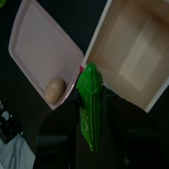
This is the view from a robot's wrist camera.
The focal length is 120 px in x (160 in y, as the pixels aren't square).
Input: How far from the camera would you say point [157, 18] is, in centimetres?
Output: 21.4 centimetres.
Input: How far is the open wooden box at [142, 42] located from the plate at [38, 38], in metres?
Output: 0.267 metres.
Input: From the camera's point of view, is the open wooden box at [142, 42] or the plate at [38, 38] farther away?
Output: The plate.
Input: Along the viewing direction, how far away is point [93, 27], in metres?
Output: 0.264 metres.
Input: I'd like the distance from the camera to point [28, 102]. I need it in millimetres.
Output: 373 millimetres.
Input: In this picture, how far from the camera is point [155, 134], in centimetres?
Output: 7.1 centimetres.
